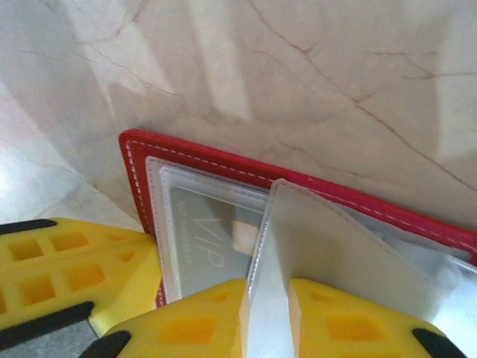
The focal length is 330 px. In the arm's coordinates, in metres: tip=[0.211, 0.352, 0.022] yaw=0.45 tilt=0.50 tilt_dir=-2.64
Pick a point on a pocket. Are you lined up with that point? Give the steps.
Pocket: pixel (209, 220)
Where the gripper would land: (278, 282)
Offset right in the picture: about -0.023 m
Offset up in the picture: about 0.014 m
Picture right, in the arm's axes = (cos(yaw), sin(yaw)) = (cos(0.45), sin(0.45)) = (0.900, 0.435)
Picture up, in the arm's axes = (-sin(yaw), cos(yaw)) = (-0.435, 0.900)
Move = offset right * picture right + offset up * picture up = -0.023 * (0.900, 0.435) + 0.014 * (-0.435, 0.900) = (-0.027, 0.003) m
New position = tip + move = (0.211, 0.352) + (-0.027, 0.003) = (0.184, 0.355) m
Distance to move = sqrt((-0.027)^2 + 0.003^2) = 0.027 m
Lined up (within 0.02 m)? 0.027 >= 0.02, so no
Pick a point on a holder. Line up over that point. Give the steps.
Holder: pixel (352, 194)
Where the gripper would land: (278, 282)
Offset right in the picture: about 0.017 m
Offset up in the picture: about 0.034 m
Picture right, in the arm's axes = (cos(yaw), sin(yaw)) = (cos(0.45), sin(0.45)) = (0.900, 0.435)
Picture up, in the arm's axes = (-sin(yaw), cos(yaw)) = (-0.435, 0.900)
Move = offset right * picture right + offset up * picture up = 0.017 * (0.900, 0.435) + 0.034 * (-0.435, 0.900) = (0.001, 0.038) m
New position = tip + move = (0.211, 0.352) + (0.001, 0.038) = (0.212, 0.390) m
Distance to move = sqrt(0.001^2 + 0.038^2) = 0.038 m
Already lined up (within 0.02 m)? 0.038 >= 0.02, so no
